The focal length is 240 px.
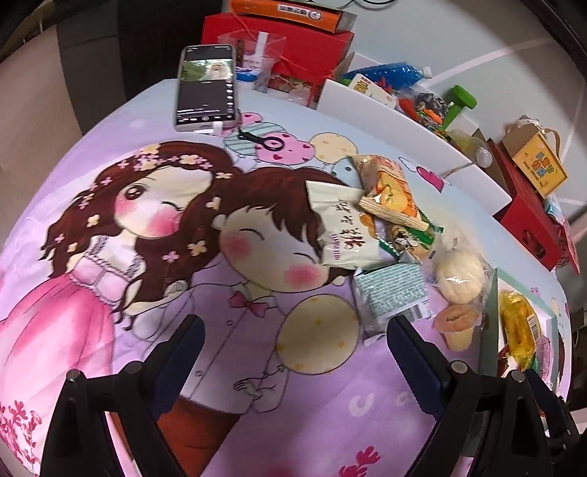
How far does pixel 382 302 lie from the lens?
16.6 centimetres

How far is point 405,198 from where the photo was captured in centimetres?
19.6

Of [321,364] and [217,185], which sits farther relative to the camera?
[217,185]

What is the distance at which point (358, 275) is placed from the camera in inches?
6.98

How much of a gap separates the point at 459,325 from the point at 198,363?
0.219m

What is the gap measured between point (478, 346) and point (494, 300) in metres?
0.056

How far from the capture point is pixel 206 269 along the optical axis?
0.167 metres

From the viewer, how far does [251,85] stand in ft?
1.131

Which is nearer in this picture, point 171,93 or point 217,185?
point 217,185

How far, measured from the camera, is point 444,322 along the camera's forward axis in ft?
0.609

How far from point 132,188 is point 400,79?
576 mm

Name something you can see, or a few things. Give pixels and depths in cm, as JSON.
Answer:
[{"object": "cartoon tablecloth", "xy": [148, 234], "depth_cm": 16.8}]

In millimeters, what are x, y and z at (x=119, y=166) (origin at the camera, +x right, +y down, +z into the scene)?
(-176, -76, 188)

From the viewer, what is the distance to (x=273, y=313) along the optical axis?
0.538 feet

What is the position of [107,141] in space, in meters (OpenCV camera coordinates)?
(-0.216, -0.117, 0.199)

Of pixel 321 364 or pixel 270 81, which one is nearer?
pixel 321 364

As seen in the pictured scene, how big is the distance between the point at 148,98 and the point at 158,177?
180mm

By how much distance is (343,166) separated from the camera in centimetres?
26.1
